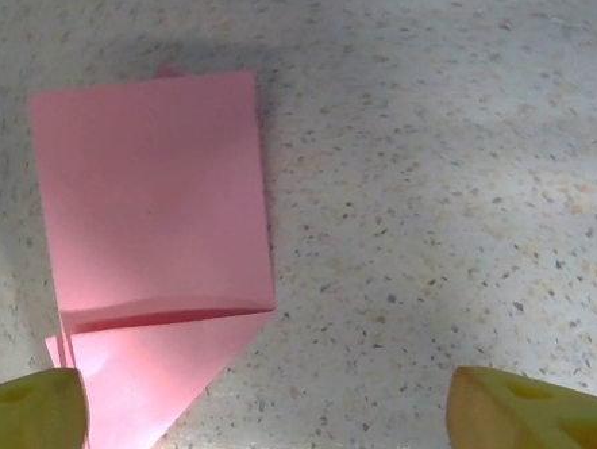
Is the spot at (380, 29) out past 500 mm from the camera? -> No.
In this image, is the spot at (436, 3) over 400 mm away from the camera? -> No.
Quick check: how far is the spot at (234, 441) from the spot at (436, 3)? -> 215 mm.
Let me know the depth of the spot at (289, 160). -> 238 mm.
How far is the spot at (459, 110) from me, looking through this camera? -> 225 mm.
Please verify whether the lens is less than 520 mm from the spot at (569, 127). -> Yes.
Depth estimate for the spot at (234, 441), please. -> 248 mm.
